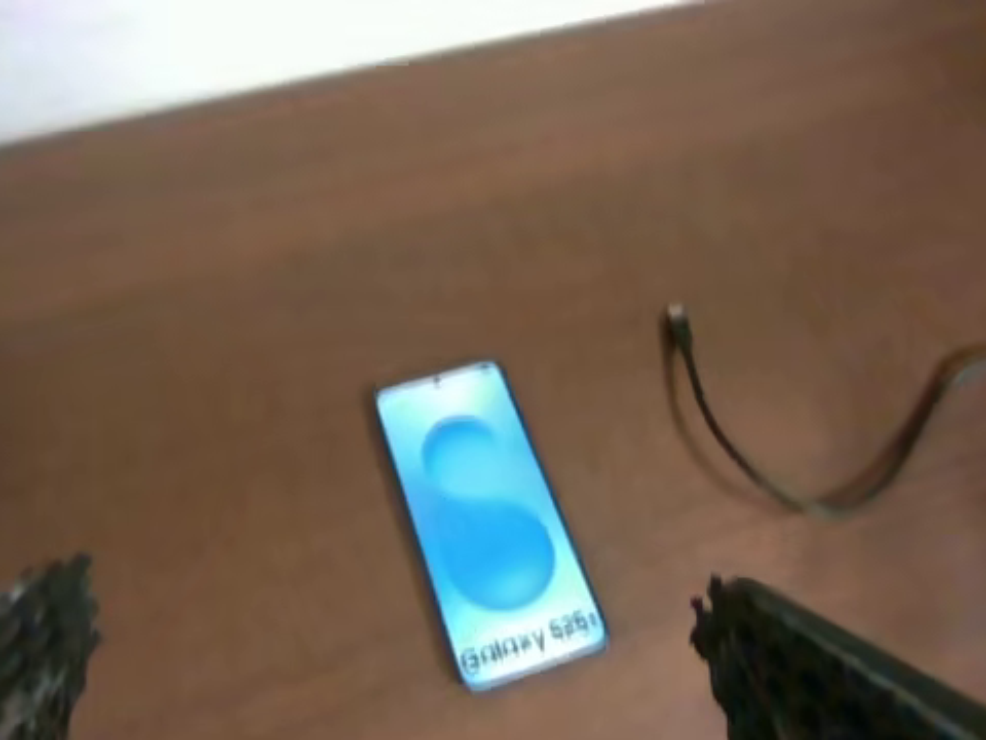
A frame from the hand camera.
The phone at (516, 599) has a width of 73 mm.
